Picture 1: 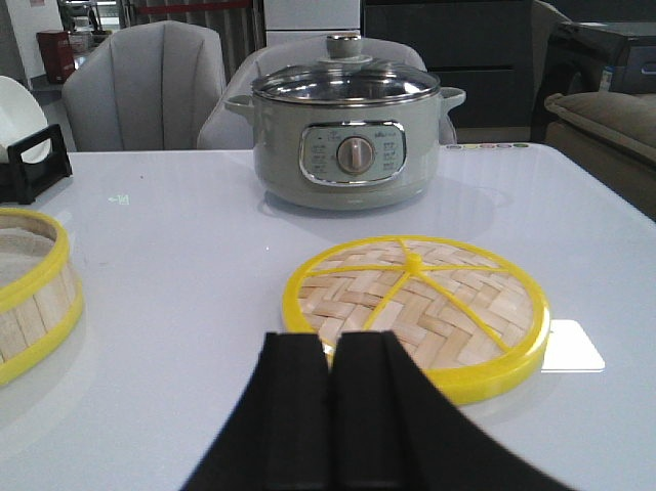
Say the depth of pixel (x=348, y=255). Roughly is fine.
around 19 in
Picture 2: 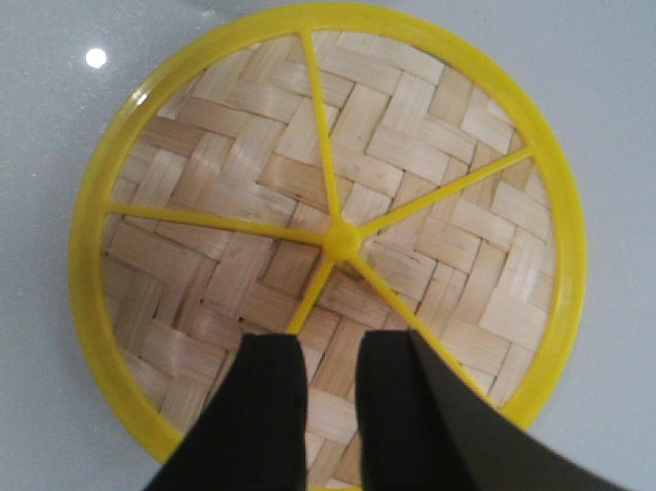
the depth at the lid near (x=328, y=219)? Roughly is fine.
around 8 in
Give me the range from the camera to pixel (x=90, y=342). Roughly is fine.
around 8 in
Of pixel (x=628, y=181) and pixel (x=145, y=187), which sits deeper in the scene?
pixel (x=628, y=181)
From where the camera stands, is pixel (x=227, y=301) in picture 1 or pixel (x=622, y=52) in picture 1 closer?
pixel (x=227, y=301) in picture 1
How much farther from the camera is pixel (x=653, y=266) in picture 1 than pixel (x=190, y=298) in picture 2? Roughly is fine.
12 in
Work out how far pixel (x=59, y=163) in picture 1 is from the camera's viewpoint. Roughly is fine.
around 30 in
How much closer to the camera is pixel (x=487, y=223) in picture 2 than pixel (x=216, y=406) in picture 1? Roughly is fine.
5 in
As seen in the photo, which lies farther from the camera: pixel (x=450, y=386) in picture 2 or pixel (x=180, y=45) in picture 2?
pixel (x=180, y=45) in picture 2
